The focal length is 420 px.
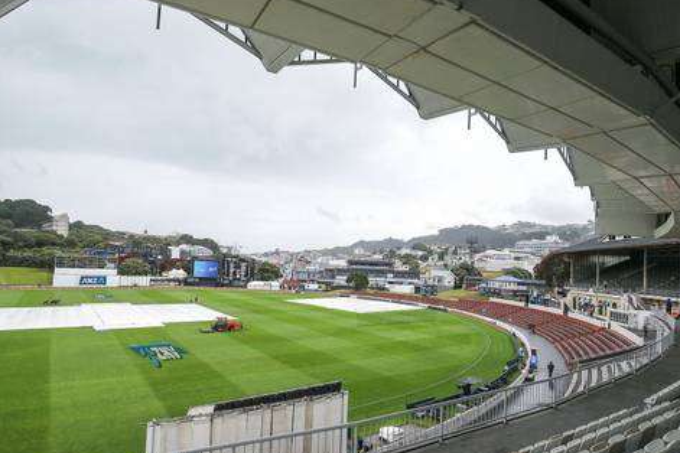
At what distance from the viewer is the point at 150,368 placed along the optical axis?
20.4 m

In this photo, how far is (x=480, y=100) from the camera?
7.64m

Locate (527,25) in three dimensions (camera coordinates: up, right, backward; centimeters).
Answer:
(265, 248, -569)

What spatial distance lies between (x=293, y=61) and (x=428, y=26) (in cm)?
909

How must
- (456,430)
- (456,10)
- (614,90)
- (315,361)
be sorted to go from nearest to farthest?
(456,10) < (614,90) < (456,430) < (315,361)

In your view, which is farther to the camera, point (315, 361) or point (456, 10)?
point (315, 361)

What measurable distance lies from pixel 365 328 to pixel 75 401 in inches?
923

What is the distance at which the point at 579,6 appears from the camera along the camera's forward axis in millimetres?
6822

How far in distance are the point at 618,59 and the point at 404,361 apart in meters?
20.4

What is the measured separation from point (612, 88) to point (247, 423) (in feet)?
30.0

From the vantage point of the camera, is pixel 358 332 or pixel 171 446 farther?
pixel 358 332

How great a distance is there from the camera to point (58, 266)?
79.0 metres

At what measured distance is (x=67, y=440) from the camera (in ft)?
41.1

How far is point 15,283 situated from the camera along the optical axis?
228 feet

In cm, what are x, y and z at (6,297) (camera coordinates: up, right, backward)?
(-822, -3807, -4839)

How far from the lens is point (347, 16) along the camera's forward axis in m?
5.27

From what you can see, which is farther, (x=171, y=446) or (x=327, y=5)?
(x=171, y=446)

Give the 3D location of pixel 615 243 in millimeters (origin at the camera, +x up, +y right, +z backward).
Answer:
(-2158, 34840, -53362)

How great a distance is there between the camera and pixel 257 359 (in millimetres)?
23086

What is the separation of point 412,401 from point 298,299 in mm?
45129

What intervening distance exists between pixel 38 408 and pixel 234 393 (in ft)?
22.3

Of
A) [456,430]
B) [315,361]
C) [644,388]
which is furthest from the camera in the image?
[315,361]

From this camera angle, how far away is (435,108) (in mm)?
14893
